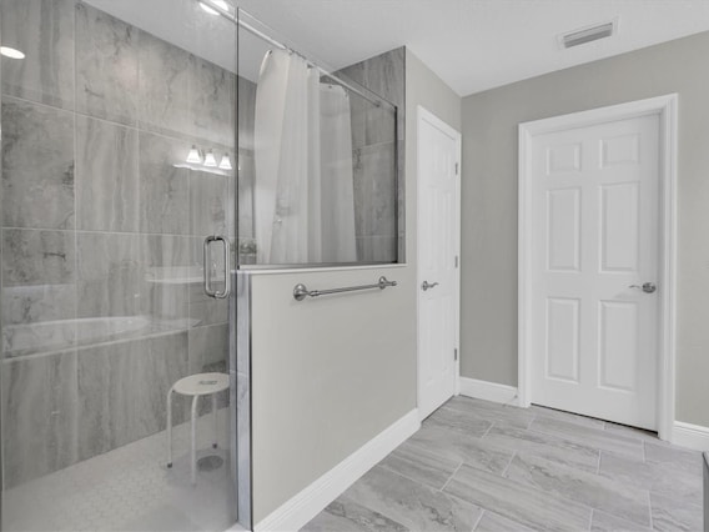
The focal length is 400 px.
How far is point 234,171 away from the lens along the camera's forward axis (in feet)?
4.78

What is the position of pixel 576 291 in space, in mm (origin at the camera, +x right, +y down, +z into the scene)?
(1546, 178, 2779)

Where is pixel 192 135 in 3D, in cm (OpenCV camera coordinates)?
(-54, -44, 132)

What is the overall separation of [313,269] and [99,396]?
908 mm

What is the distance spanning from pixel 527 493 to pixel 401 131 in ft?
6.72

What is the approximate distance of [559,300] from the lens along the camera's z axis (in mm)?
2853

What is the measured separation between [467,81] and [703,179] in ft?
5.19

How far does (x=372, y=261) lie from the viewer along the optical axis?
7.52 ft

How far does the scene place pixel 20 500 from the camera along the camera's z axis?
998 mm

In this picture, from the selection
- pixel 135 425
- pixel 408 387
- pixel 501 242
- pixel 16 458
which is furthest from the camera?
pixel 501 242

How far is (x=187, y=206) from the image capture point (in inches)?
51.6

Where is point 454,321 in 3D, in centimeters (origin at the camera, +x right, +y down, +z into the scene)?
(79, 44, 315)

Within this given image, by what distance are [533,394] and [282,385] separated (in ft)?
7.11

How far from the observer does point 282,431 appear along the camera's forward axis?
1.61 m

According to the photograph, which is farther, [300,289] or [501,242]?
[501,242]

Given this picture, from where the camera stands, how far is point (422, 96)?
2618mm

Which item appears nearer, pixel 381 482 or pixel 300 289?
pixel 300 289

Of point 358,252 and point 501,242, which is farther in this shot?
point 501,242

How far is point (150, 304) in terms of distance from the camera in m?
1.23

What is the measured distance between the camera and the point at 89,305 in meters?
1.09

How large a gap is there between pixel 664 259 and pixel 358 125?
1994 millimetres

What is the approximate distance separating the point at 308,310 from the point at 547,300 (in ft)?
6.53

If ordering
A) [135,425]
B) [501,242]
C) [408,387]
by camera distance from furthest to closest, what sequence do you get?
[501,242], [408,387], [135,425]
